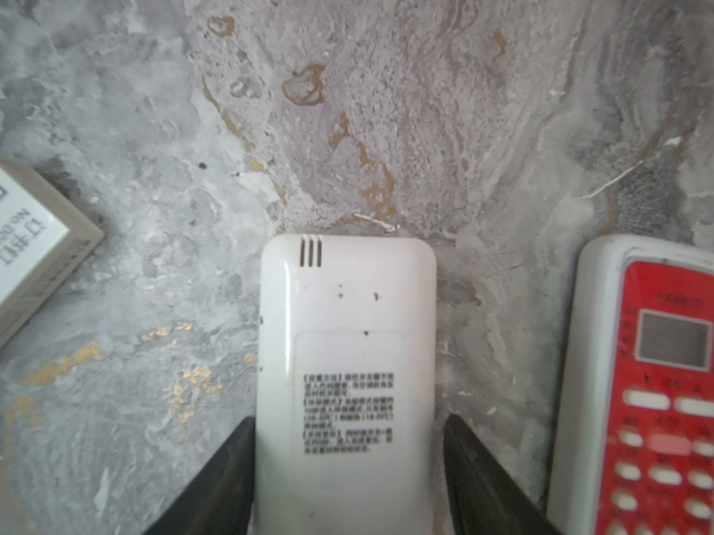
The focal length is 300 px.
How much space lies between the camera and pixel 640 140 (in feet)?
0.393

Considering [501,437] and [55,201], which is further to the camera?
[501,437]

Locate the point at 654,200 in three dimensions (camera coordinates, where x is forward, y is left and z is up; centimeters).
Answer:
(12.0, -11.7, 2.5)

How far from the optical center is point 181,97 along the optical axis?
98mm

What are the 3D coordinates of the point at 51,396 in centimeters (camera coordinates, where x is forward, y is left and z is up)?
(9.1, 9.5, -3.7)

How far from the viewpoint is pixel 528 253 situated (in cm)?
11.3

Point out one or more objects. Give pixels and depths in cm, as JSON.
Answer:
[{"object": "white remote control", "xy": [346, 352], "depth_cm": 8.5}, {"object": "red remote", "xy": [653, 393], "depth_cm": 9.8}]

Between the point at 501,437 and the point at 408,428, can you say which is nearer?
the point at 408,428

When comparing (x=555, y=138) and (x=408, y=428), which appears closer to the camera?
(x=408, y=428)

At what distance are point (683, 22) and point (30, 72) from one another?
24.1 cm

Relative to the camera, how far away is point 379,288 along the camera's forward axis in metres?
0.088

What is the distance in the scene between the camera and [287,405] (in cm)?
8.3

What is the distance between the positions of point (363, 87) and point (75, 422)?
0.139 m

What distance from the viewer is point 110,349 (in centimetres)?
9.3

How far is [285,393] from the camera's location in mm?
84

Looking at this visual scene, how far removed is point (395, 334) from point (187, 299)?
0.068 metres

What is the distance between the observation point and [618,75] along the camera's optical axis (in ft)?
0.391

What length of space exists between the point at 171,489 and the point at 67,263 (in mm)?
73
